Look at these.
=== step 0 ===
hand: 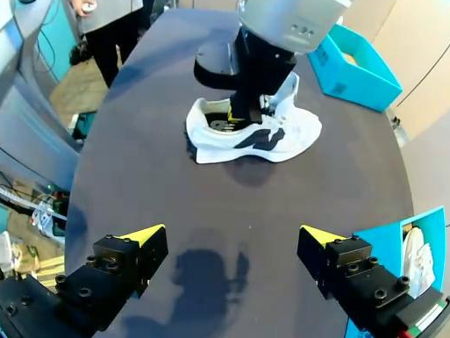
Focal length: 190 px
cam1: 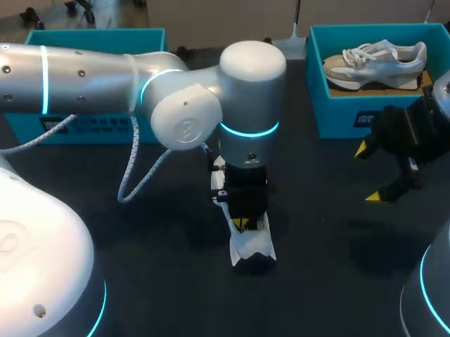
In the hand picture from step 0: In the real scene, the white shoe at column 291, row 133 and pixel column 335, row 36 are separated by 65.7 centimeters, point to point.
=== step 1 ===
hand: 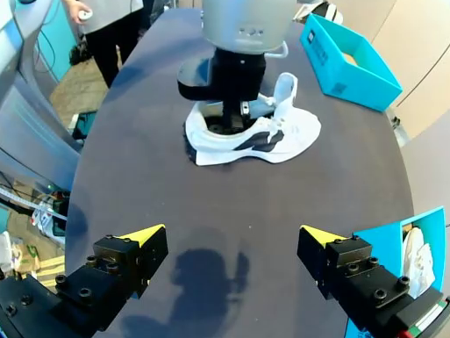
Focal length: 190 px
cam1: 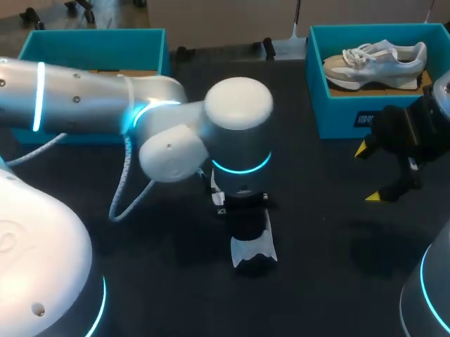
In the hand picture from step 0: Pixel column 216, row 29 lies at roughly 57.3 centimeters from the camera.
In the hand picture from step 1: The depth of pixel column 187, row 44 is 51.9 centimeters.
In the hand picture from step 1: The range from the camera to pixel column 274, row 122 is 30.1 centimeters.
